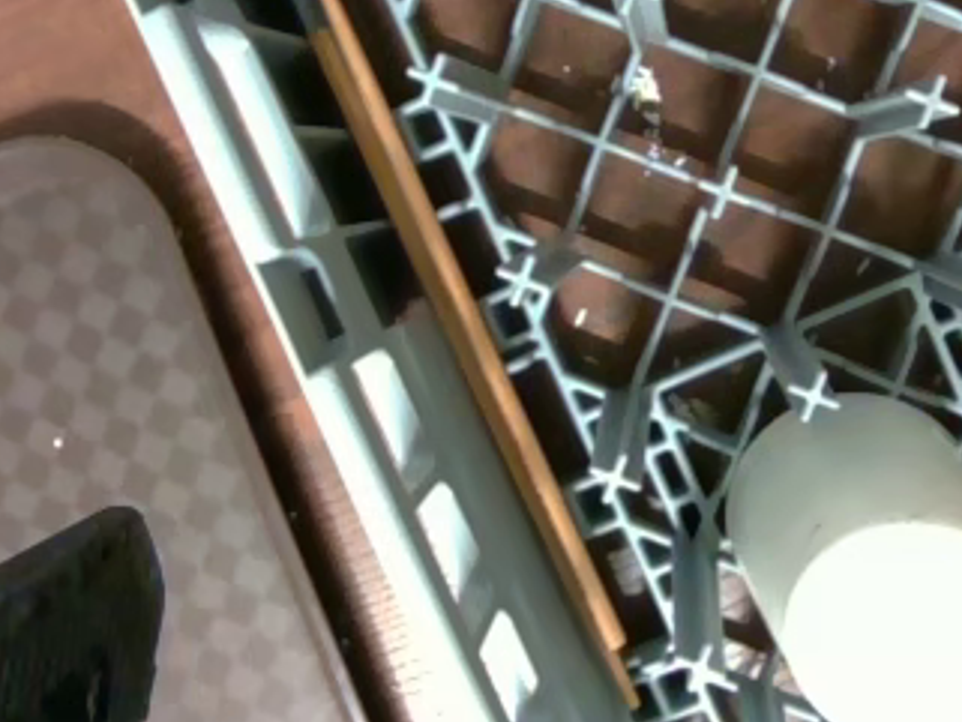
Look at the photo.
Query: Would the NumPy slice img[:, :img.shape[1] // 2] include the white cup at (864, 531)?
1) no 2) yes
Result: 1
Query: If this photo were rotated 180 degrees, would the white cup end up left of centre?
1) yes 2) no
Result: 1
